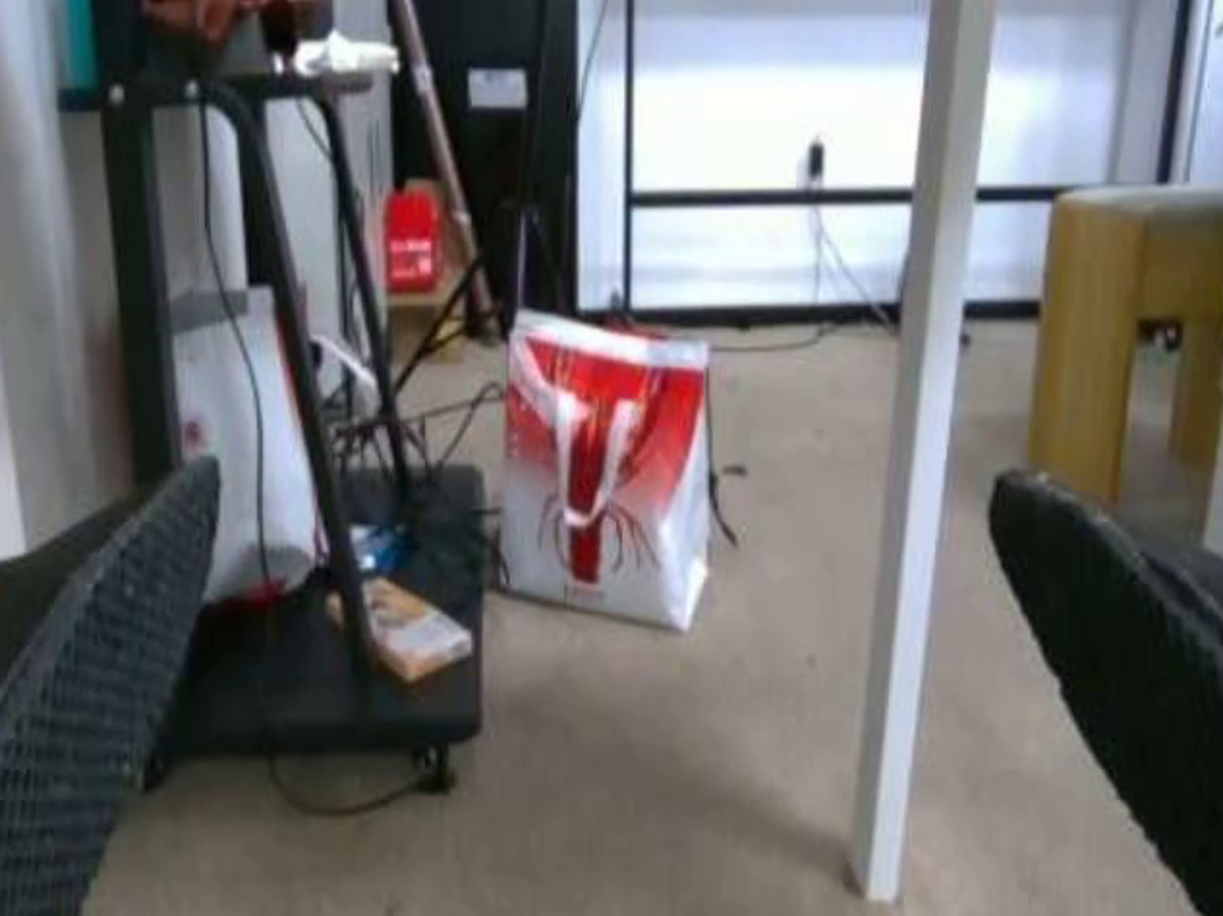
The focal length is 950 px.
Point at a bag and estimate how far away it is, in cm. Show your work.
Location: (605, 408)
Edges: (506, 468), (707, 475)
Apparent span = sqrt((707 - 506)^2 + (475 - 468)^2) = 201 px
Actual span ≈ 29.3 cm
Distance = focal length * actual span / apparent span = 950 * 29.3 / 201 = 138.5 cm
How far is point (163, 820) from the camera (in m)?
1.026
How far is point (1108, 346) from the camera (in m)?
1.704
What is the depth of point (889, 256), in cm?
298.3
